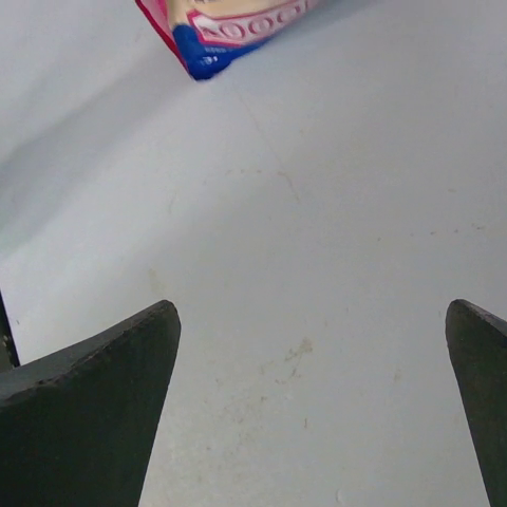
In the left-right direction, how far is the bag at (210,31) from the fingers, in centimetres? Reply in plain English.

For the bag: 7 cm to the left.

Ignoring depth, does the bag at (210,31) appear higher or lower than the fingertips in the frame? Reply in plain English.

In the frame, the bag at (210,31) appears higher than the fingertips.

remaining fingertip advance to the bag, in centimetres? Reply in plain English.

26 cm along the approach axis.

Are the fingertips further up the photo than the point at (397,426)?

Yes.

